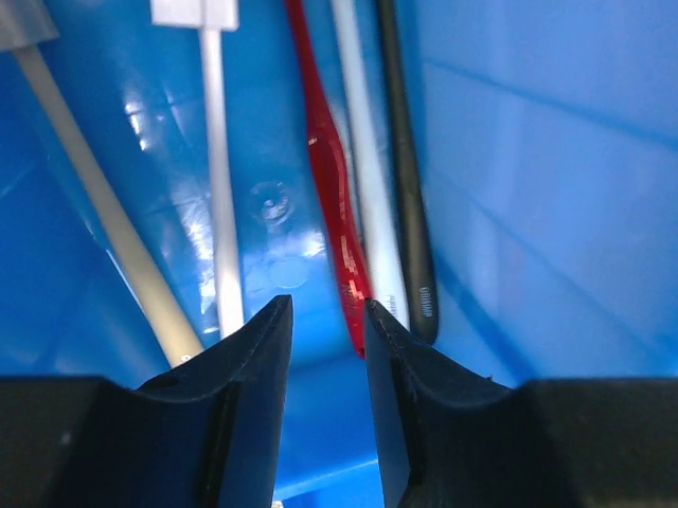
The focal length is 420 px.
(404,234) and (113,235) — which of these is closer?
(113,235)

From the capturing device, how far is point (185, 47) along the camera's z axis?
0.401 feet

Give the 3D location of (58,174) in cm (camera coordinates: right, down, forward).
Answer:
(-8.7, -2.7, 13.2)

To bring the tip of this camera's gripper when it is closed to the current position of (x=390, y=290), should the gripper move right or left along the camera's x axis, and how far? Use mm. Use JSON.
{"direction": "right", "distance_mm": 27}

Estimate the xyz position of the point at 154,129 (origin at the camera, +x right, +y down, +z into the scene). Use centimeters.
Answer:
(-5.7, -4.1, 13.3)

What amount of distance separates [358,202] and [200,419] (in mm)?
124

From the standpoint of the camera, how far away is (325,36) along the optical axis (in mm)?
129

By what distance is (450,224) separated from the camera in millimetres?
151

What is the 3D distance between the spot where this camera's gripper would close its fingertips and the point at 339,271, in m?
0.03

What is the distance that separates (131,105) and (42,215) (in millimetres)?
43

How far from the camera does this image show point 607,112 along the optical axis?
72mm

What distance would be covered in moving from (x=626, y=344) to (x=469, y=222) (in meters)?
0.06

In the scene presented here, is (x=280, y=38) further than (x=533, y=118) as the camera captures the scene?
Yes

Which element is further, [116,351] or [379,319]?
[116,351]

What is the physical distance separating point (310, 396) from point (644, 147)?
0.548 feet

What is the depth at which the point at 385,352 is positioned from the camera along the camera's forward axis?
0.09 metres

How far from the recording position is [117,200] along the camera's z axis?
0.452 ft

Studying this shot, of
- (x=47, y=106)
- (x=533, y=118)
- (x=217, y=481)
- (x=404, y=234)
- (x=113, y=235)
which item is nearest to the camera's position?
(x=217, y=481)

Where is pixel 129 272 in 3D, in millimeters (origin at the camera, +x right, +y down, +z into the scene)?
(-73, 5, 151)

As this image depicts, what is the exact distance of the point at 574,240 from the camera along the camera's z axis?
89 mm

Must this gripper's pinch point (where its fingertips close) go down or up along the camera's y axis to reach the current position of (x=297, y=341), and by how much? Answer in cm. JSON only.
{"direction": "down", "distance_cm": 2.1}

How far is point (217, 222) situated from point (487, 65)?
9.9 centimetres

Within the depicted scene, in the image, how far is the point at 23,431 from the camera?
31mm

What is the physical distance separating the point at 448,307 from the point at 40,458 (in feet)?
0.54

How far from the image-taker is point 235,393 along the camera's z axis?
0.07 metres

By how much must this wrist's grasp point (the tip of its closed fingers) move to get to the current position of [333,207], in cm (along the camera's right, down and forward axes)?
(0.2, -3.7, 0.7)

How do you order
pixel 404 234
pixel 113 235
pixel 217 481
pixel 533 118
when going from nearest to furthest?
pixel 217 481 < pixel 533 118 < pixel 113 235 < pixel 404 234
